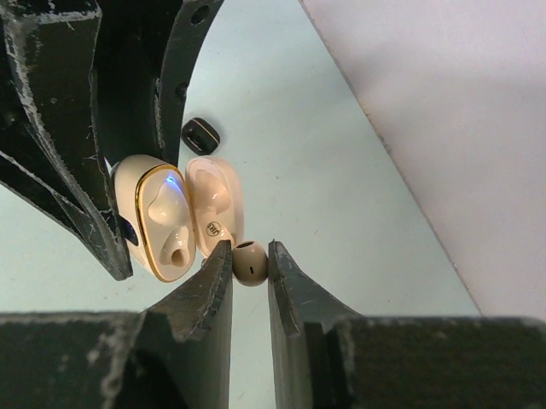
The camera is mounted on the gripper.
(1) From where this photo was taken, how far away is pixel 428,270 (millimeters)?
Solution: 694
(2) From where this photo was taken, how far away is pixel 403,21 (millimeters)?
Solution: 598
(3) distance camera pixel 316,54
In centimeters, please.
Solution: 68.2
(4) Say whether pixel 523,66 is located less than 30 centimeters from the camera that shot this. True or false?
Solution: false
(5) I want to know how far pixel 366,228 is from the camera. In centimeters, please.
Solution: 64.0
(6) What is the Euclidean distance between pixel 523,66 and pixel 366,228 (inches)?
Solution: 12.6
